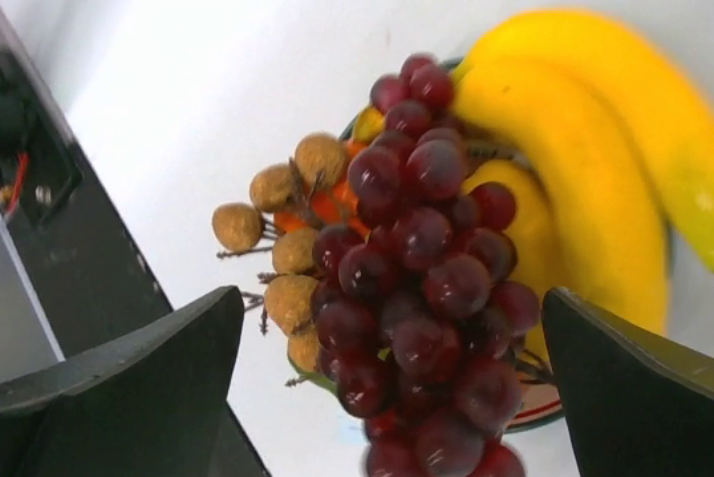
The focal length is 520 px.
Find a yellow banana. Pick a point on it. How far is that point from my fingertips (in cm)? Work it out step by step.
Where the fingertips would meet: pixel (385, 291), depth ≈ 14.9 cm
Yellow banana: pixel (520, 100), depth ≈ 21.4 cm
Forward = object depth - fingertip depth = 21.4 - 14.9 = 6.5 cm
Right of the fingertips ≈ 5.5 cm
Down from the fingertips ≈ -7.1 cm
Total distance = sqrt(forward^2 + right^2 + down^2) = sqrt(6.5^2 + 5.5^2 + (-7.1)^2) = 11.1 cm
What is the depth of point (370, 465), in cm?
16.7
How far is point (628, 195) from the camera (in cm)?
19.3
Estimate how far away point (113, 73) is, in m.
0.448
